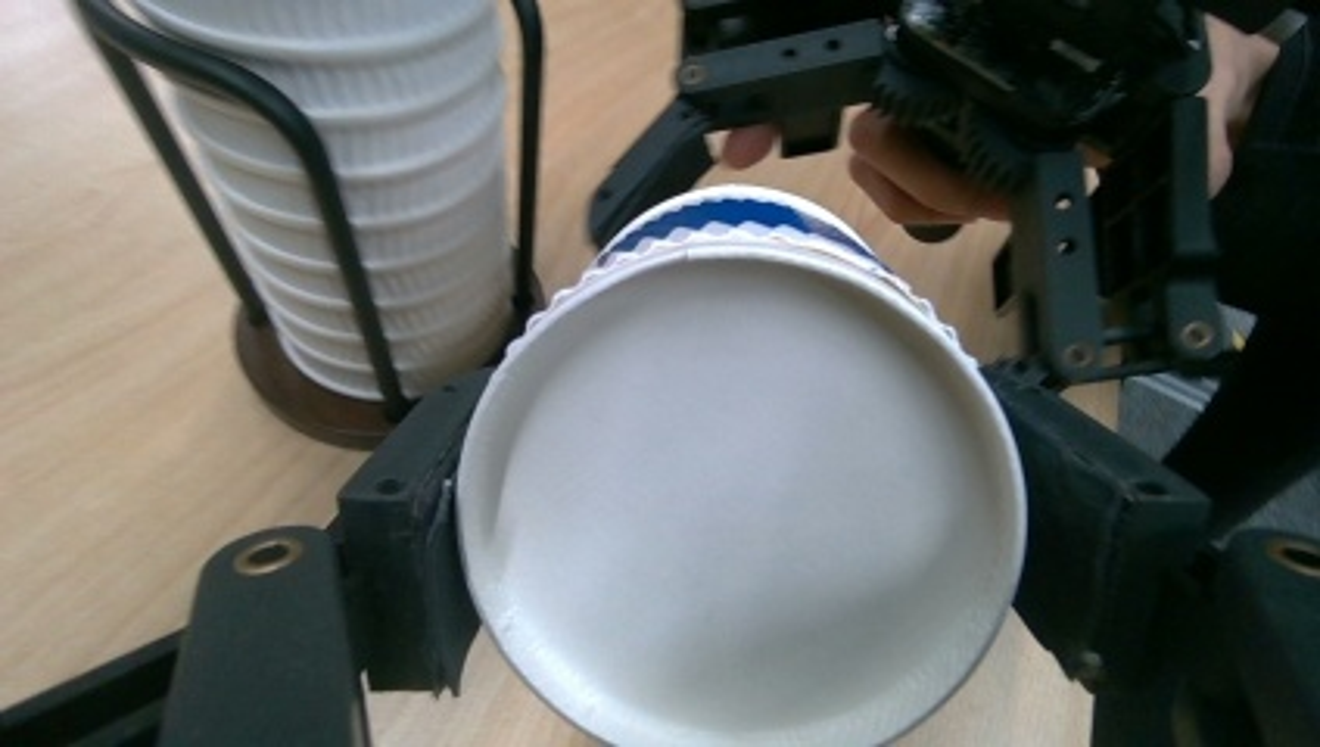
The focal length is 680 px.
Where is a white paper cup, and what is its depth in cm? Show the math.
Location: (745, 524)
Edge pixels: (548, 313), (938, 702)
Apparent size = √((938 − 548)² + (702 − 313)²) = 551 px
Actual size ≈ 6.2 cm
Depth = focal length × actual size / apparent size = 680 × 6.2 / 551 = 7.7 cm
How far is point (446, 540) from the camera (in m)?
0.077
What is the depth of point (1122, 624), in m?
0.070
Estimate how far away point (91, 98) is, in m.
0.303
